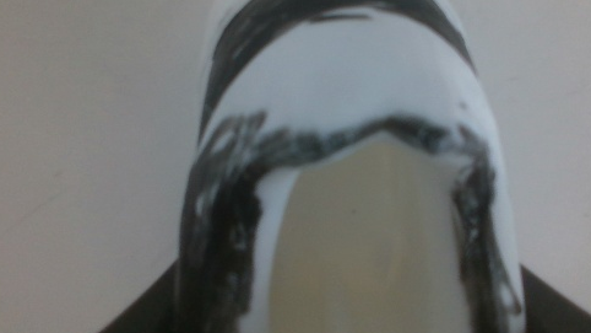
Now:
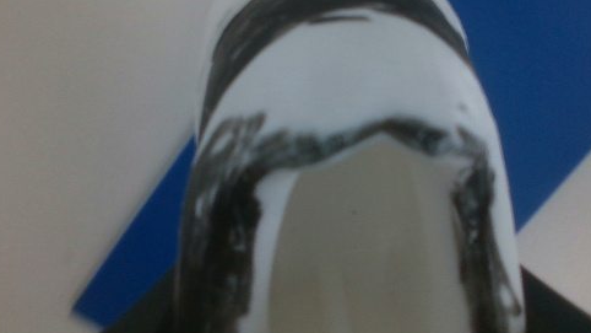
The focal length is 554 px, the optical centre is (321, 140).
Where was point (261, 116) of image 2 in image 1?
moved
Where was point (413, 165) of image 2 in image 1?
moved
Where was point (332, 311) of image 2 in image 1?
moved
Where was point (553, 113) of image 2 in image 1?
out of view
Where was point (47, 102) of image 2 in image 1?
out of view
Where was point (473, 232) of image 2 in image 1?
on the gripper
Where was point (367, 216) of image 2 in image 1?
moved
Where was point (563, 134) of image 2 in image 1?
out of view
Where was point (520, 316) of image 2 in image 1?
on the gripper
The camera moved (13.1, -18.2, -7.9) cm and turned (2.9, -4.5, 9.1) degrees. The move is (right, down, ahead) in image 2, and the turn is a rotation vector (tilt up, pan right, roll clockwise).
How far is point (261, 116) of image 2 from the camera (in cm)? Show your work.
Match in image 1: it moved, so can't triangulate
Depth by eye ≈ 8.0 cm
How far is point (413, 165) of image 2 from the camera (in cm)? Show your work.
Match in image 1: it moved, so can't triangulate
Depth by eye ≈ 9.2 cm
